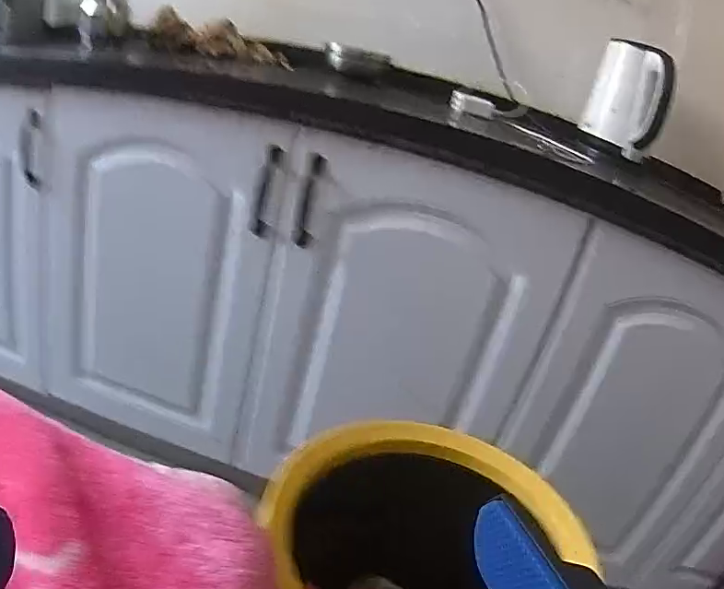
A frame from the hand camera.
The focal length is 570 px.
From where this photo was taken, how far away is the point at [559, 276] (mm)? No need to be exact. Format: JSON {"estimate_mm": 727}
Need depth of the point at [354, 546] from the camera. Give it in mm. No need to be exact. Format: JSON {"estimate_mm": 521}
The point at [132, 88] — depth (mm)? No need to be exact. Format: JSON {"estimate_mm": 705}
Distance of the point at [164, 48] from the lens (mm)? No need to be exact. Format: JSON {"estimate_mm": 1050}
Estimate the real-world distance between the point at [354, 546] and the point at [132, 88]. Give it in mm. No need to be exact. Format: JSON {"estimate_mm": 645}
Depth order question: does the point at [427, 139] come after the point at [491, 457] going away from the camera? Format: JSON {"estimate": true}
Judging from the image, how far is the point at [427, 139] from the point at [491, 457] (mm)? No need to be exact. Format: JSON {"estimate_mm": 380}
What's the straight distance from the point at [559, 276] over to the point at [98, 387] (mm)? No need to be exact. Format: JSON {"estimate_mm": 795}
